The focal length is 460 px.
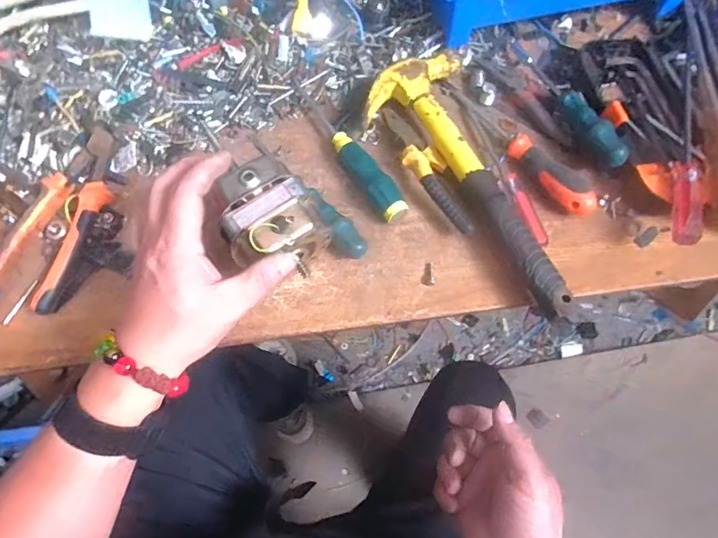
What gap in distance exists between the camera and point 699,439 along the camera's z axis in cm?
104.5

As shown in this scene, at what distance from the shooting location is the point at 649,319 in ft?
3.867

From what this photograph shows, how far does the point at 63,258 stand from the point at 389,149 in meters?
0.326

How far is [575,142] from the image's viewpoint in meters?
0.486

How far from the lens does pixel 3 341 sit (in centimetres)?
40.4

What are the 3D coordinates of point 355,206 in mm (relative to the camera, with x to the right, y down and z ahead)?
(-3, -63, 458)

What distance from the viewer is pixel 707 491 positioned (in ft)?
3.231

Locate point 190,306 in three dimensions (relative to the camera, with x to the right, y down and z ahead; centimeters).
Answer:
(-11.0, 2.4, 29.7)

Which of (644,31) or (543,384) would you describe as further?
(543,384)

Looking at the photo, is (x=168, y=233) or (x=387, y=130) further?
(x=387, y=130)

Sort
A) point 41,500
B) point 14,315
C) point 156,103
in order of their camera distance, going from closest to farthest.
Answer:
point 41,500, point 14,315, point 156,103

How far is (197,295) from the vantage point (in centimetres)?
29.8

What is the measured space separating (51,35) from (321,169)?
13.68 inches

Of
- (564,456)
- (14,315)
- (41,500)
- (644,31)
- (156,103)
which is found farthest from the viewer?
(564,456)

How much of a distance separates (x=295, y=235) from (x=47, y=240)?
0.257 meters

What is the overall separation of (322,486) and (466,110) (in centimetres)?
82.1

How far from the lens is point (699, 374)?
1.131 meters

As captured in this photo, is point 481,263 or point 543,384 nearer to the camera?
point 481,263

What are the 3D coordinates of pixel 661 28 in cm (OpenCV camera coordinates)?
(35.6, -28.4, 53.6)

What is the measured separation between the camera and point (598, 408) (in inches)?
42.63

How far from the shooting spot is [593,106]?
513mm

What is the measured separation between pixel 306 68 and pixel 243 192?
0.229 m

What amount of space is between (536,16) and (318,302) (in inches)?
16.97
